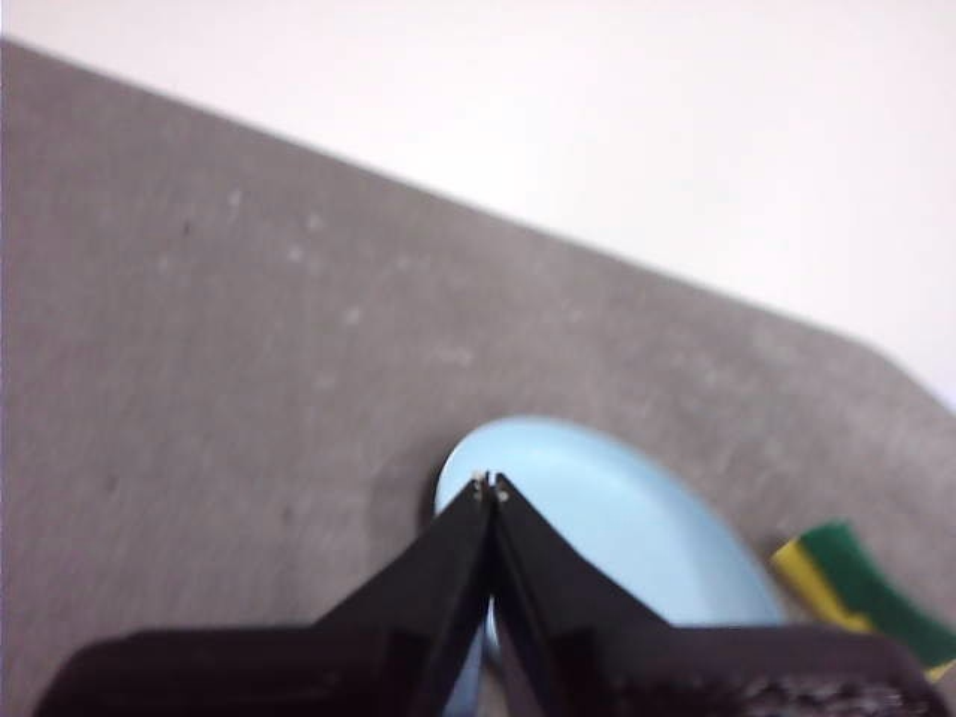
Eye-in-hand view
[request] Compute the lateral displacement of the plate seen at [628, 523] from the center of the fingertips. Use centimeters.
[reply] It comes to 8.5 centimeters right.
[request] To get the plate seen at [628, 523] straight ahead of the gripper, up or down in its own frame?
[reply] You'd move down.
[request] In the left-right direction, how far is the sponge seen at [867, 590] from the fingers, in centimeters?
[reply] About 23.2 centimeters right, I think.
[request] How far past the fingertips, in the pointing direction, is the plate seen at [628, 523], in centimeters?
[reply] I'd say 23.9 centimeters.
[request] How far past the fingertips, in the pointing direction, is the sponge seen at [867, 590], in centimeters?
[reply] Close to 22.7 centimeters.
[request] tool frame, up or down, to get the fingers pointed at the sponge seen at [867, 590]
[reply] The gripper should go down.
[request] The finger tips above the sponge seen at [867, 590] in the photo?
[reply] Yes.
